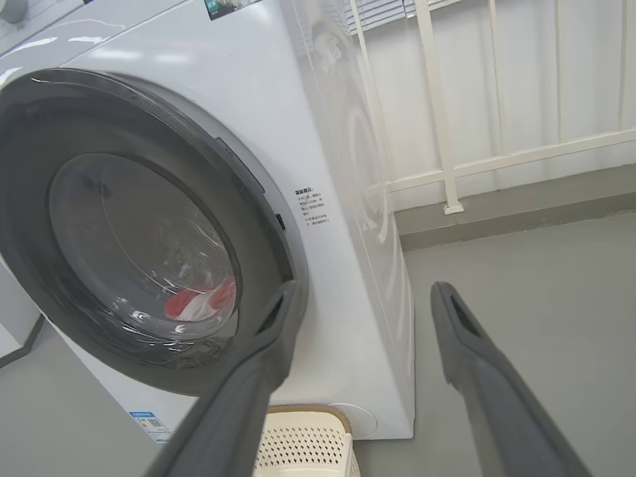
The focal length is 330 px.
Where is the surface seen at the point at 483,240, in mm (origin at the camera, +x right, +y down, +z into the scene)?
(639, 5, 1187)

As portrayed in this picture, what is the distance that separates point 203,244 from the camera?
1.911ft

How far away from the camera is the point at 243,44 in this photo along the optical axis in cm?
35.3

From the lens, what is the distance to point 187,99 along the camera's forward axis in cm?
39.5

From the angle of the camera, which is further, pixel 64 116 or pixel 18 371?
pixel 18 371

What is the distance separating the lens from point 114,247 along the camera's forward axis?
0.612 metres

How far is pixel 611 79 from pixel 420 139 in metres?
0.710

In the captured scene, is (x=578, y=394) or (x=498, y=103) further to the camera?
(x=498, y=103)

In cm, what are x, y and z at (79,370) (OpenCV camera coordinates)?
(-92.5, 51.2, 130.4)

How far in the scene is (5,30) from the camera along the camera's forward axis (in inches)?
16.45

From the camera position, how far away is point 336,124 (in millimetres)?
446

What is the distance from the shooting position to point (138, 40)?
1.248 feet

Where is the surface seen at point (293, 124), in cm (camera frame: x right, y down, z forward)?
(-2.6, -12.5, 37.3)

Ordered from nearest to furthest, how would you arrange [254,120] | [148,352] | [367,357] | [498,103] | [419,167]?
[254,120], [367,357], [148,352], [498,103], [419,167]

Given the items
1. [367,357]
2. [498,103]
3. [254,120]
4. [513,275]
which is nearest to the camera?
[254,120]

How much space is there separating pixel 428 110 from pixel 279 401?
47.22 inches

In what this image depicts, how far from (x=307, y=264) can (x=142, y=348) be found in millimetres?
352

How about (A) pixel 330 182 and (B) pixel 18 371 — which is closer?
(A) pixel 330 182

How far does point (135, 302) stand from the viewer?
611 millimetres

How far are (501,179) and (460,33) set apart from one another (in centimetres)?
59.9

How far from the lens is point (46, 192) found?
1.636 feet

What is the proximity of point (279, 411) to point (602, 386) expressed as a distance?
2.043ft

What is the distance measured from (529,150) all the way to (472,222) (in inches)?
13.87
